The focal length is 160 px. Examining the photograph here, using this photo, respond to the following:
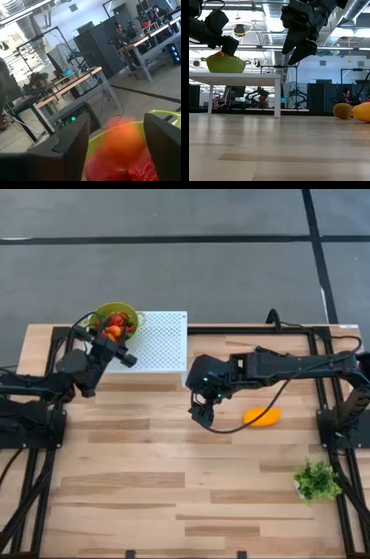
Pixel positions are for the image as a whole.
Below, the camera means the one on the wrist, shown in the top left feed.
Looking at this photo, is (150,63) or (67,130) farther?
(150,63)

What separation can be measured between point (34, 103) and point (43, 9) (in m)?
2.571

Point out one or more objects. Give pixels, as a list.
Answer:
- bowl (179, 120)
- orange-red fruit (118, 143)

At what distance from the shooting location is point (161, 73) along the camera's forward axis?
3.434 metres

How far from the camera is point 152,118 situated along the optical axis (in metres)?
0.092

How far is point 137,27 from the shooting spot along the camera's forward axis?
11.324 feet

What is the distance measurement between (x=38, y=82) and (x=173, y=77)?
2.698 metres

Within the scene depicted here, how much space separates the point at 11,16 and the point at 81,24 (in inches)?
63.14

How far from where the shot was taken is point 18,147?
348.1 cm

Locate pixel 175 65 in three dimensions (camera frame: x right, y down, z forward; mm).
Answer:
(1850, -551, 3380)

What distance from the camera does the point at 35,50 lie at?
4036 mm

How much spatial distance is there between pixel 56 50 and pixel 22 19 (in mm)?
1377

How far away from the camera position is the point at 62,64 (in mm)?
3593

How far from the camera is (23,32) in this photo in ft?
13.639

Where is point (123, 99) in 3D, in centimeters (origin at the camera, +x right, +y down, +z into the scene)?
(67.9, 19.2, 329.9)

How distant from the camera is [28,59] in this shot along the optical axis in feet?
13.263

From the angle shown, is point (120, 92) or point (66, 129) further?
point (120, 92)
